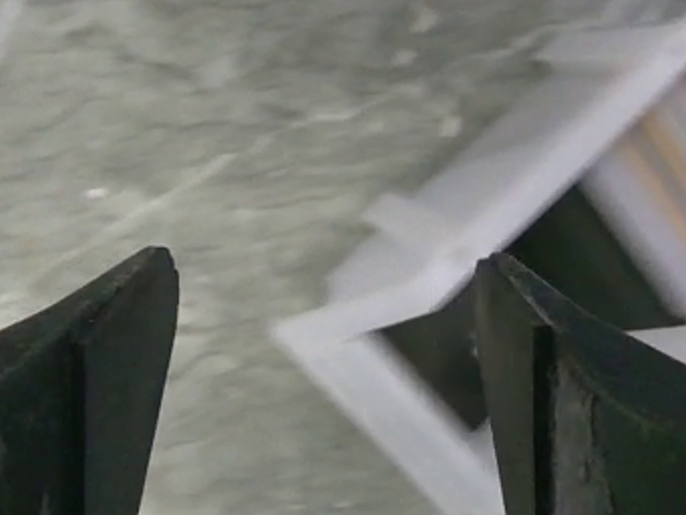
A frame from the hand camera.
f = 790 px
- From where this photo was taken, how far away is the spot at pixel (244, 501), in cm?
- Its depth is about 30.8 centimetres.
- How far is the spot at pixel (67, 145) to the spot at pixel (590, 391), in cm?
- Looks like 22.1 centimetres.
- For this photo, is the spot at pixel (590, 391) or the spot at pixel (67, 145) closer to the camera?
- The spot at pixel (590, 391).
- How far is the spot at pixel (365, 97) from me, looking through this camera, in cm?
- 28.3 centimetres or so.
- Find the distance between the spot at pixel (45, 330) and the camera. I need it in cm.
- 10.5 centimetres, roughly.
- Checking: how far is the spot at pixel (336, 119) from my camera right now, in cm?
- Looks like 28.2 centimetres.
